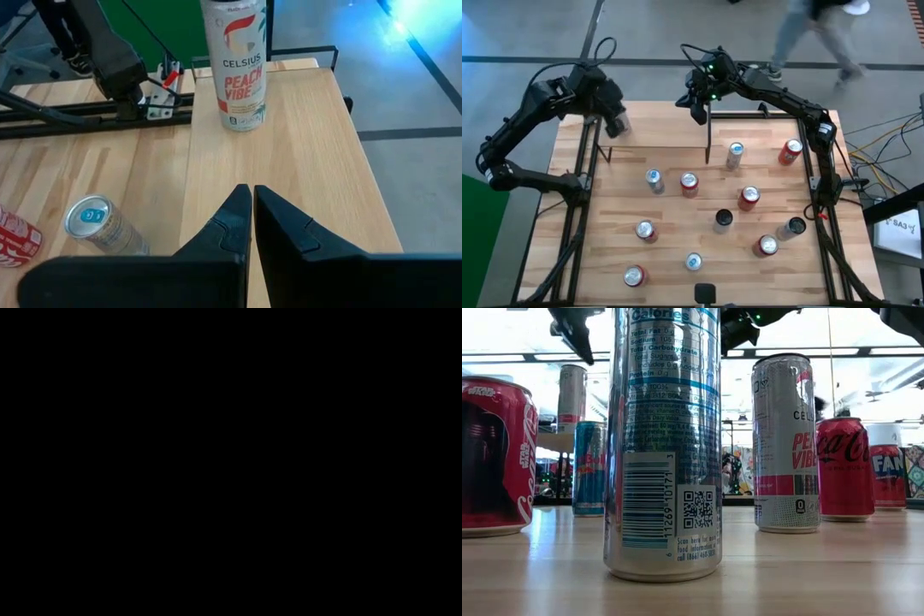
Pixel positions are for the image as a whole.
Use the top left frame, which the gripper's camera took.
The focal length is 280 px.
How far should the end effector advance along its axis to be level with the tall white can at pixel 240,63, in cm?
Approx. 19 centimetres
